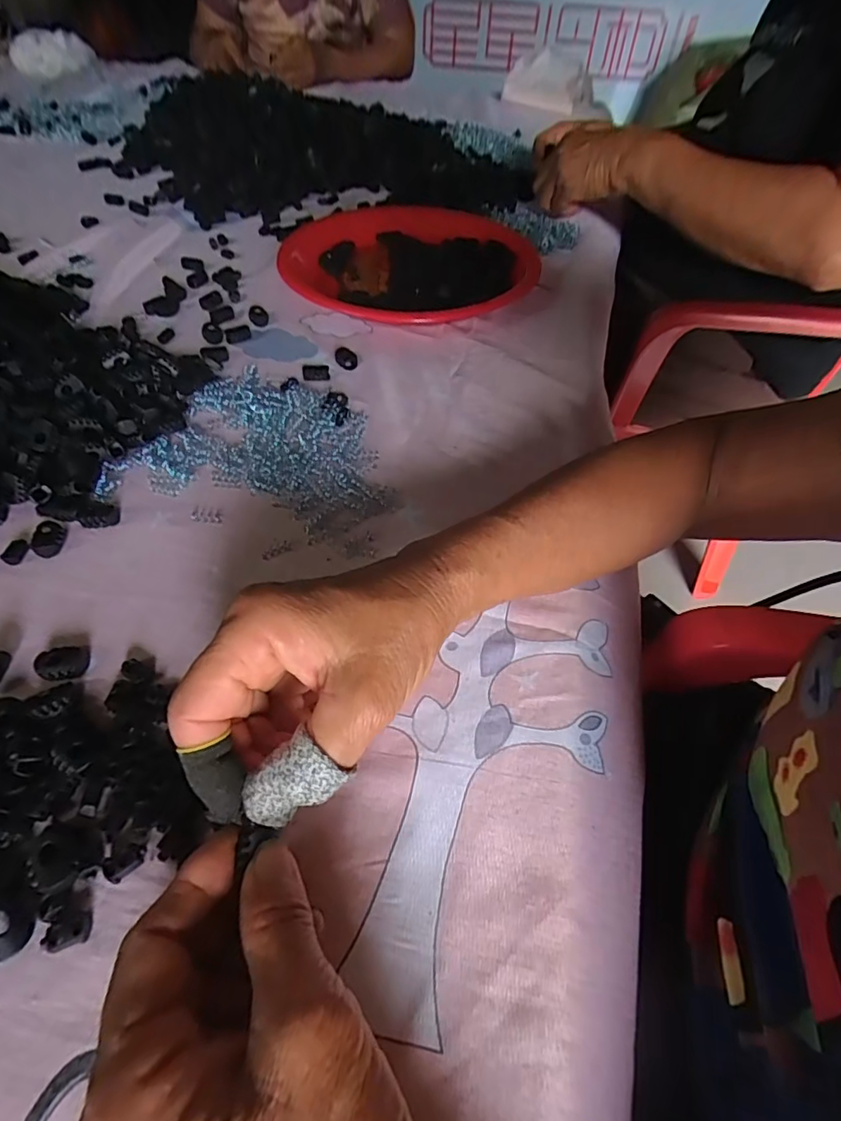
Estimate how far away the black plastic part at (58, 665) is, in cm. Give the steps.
Opposite edges: (33, 666), (90, 660)
Actual span ≈ 2.9 cm
Apparent span = √((90 - 33)² + (666 - 660)²) = 57 px
Focal length ≈ 530 px
Distance = focal length · actual span / apparent span = 530 · 2.9 / 57 = 27.0 cm
